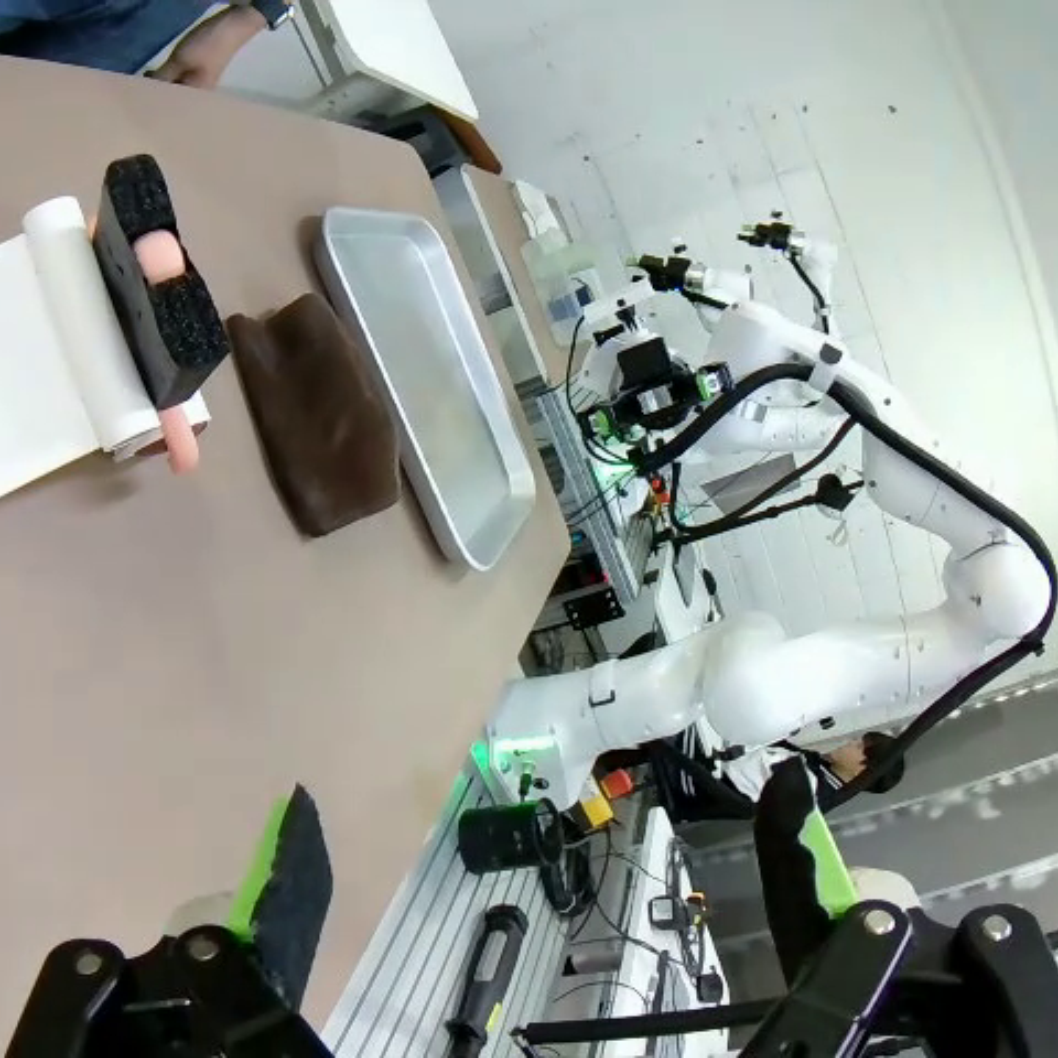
Okay, and how long is the brown cloth?
a: 16.2 cm
b: 10.4 cm
=> a: 16.2 cm
